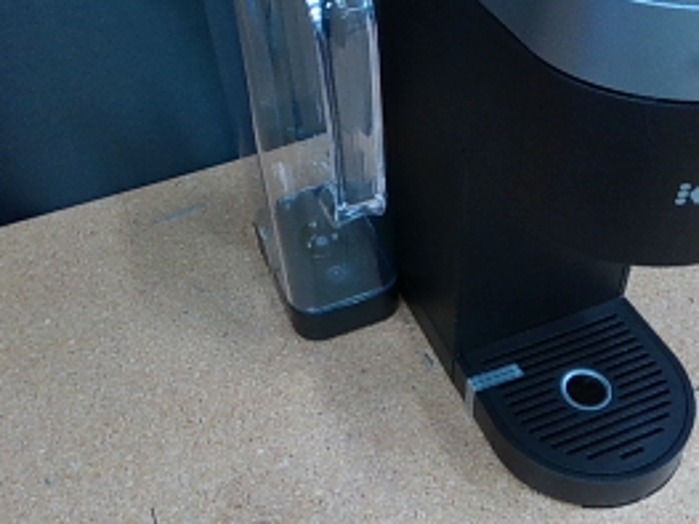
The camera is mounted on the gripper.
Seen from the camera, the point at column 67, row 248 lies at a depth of 24.7 in.
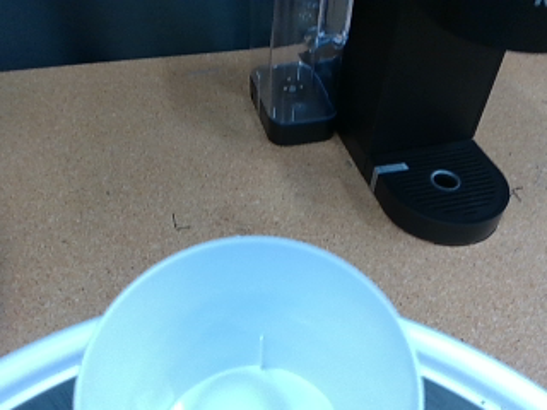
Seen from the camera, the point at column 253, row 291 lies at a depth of 6.0 in.
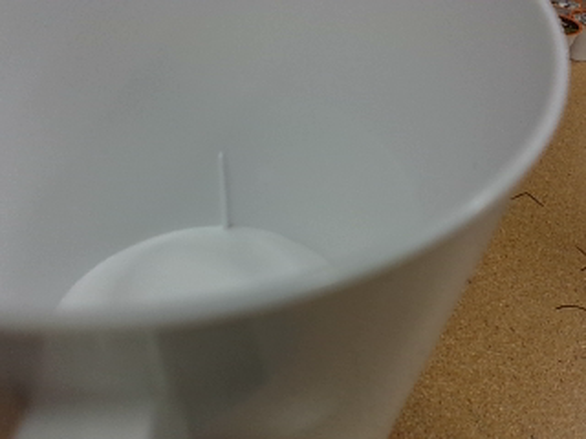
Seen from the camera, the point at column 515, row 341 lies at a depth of 14.9 in.
